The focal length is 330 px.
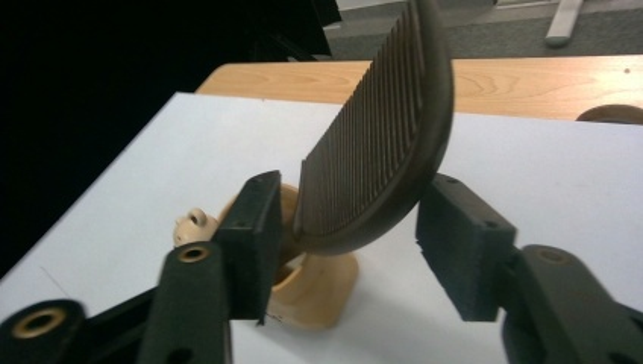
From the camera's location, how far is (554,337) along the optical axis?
5.1 cm

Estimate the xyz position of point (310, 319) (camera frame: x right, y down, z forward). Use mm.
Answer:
(-6, 82, 196)

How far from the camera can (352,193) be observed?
81 millimetres

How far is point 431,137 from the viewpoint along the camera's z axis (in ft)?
0.227

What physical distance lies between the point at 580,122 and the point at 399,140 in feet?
0.813

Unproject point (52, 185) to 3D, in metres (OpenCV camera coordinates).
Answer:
(-0.768, 0.012, 0.935)

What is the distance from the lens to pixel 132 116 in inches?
42.00

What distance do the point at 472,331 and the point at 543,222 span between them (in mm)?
83

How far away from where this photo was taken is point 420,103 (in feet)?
0.235

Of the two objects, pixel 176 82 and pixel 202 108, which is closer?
pixel 202 108

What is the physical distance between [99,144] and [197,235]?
1.046m

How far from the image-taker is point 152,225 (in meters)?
0.356

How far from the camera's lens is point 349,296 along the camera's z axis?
8.61 inches

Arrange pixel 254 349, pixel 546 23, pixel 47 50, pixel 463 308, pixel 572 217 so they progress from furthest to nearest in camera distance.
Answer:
pixel 546 23, pixel 47 50, pixel 254 349, pixel 572 217, pixel 463 308

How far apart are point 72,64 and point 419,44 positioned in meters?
1.140

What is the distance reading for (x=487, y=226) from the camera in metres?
0.070

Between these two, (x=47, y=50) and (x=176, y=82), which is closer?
(x=47, y=50)

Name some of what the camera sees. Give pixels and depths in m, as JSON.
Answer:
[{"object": "cup", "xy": [316, 291], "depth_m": 0.183}, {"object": "comb", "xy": [379, 143], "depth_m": 0.071}]
